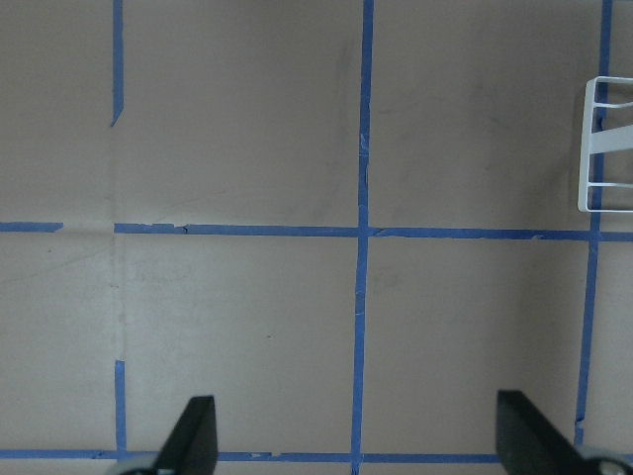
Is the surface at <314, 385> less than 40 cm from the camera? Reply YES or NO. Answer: NO
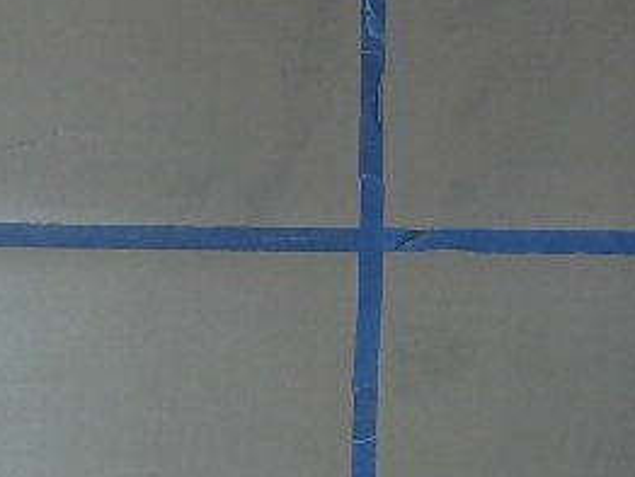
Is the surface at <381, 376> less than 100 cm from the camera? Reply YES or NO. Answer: YES
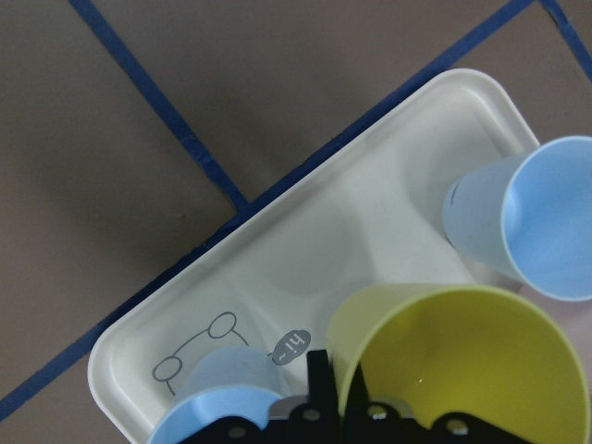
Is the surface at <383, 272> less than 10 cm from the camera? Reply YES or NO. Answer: NO
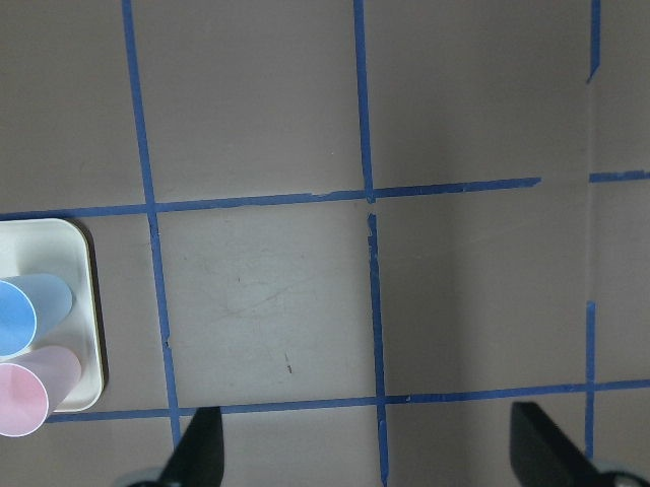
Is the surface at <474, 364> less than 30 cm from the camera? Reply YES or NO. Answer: NO
